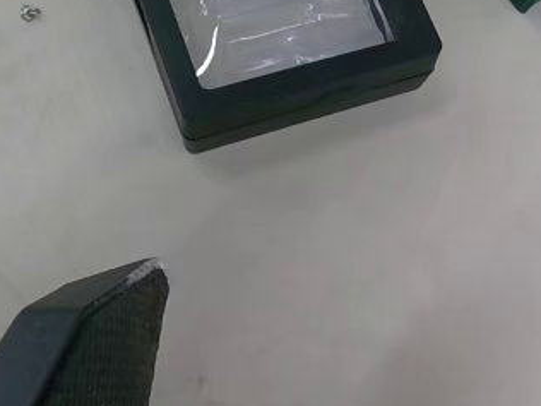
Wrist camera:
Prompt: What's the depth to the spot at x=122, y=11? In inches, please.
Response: Approximately 6.9 inches.

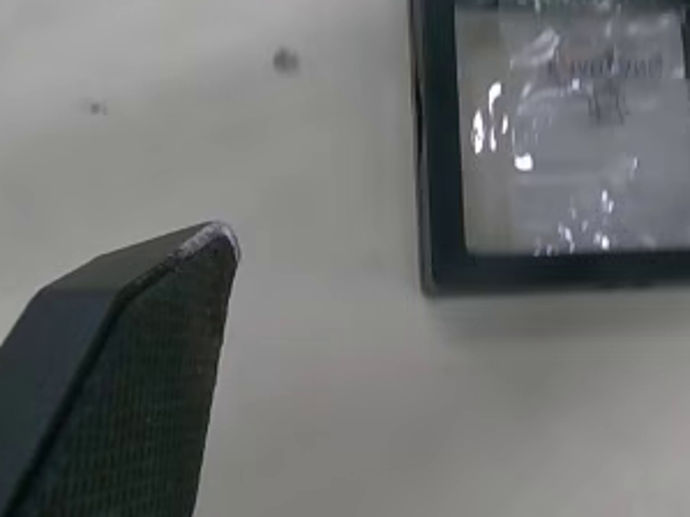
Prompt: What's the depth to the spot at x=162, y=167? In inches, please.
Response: Approximately 6.9 inches.

